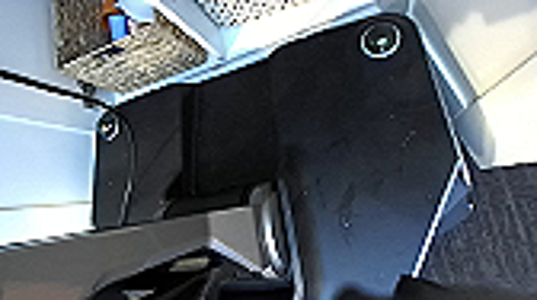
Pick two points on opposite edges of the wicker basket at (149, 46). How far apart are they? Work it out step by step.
Actual span ≈ 34.9 cm
Edge pixels: (59, 46), (199, 46)
Span in the image = 199 − 59 = 140 px
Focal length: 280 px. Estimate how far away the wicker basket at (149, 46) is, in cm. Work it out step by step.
Depth = focal length × actual span ÷ span in the image = 280 × 34.9 ÷ 140 = 69.8 cm
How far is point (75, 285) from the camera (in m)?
0.146
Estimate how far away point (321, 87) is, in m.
0.440
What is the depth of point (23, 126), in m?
0.605
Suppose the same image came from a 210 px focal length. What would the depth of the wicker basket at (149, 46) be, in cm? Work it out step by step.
Depth = focal length × actual span ÷ span in the image = 210 × 34.9 ÷ 140 = 52.4 cm
